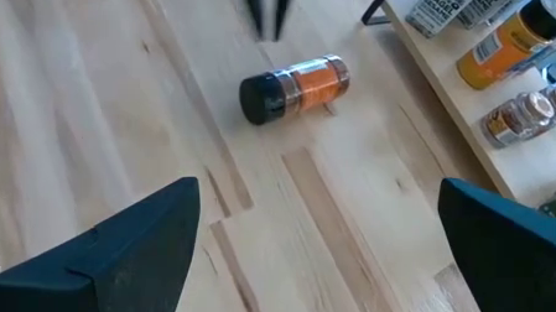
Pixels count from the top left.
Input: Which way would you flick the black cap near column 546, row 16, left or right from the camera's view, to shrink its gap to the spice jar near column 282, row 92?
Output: left
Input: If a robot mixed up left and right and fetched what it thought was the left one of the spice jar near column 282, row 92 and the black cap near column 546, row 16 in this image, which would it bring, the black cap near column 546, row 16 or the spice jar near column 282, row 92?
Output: the black cap
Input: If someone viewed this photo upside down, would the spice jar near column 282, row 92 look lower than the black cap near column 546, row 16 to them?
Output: no
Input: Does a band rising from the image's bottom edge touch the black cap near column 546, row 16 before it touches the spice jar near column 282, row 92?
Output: no
